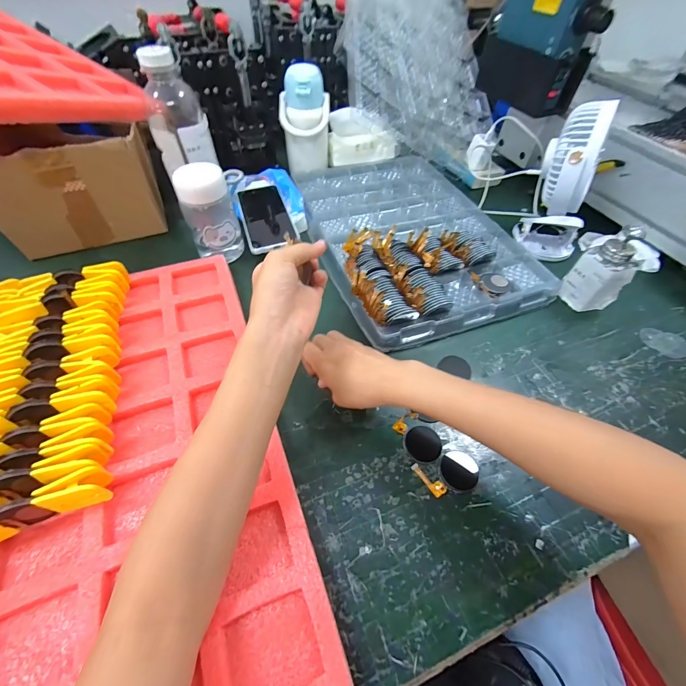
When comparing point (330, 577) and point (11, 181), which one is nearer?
point (330, 577)

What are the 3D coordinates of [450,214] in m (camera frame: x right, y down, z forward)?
(0.196, -0.233, 0.577)

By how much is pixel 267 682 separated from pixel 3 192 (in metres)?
0.635

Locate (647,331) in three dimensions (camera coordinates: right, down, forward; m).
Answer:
(0.437, -0.016, 0.455)

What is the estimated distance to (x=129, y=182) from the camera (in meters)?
0.477

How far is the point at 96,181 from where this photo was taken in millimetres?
465

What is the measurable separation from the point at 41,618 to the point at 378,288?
424 millimetres

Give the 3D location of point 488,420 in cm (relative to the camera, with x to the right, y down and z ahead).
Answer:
(11.6, 6.2, 25.2)

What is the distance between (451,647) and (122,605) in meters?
0.242

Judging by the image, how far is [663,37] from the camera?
75.5cm

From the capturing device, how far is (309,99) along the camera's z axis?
55.6 centimetres

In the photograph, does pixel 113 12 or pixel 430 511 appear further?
pixel 113 12

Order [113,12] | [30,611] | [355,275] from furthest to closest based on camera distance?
[113,12]
[355,275]
[30,611]

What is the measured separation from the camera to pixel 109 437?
30.3cm

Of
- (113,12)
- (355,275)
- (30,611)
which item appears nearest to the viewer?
(30,611)

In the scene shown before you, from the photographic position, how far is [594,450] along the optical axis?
21.2 centimetres

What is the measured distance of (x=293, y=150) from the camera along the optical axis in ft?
2.035

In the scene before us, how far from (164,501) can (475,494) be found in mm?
278

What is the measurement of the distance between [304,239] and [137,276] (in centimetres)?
27.2

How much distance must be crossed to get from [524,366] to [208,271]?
459 millimetres

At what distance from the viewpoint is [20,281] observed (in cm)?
38.4

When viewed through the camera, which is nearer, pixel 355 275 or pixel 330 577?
pixel 330 577

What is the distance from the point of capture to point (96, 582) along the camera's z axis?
24.7cm
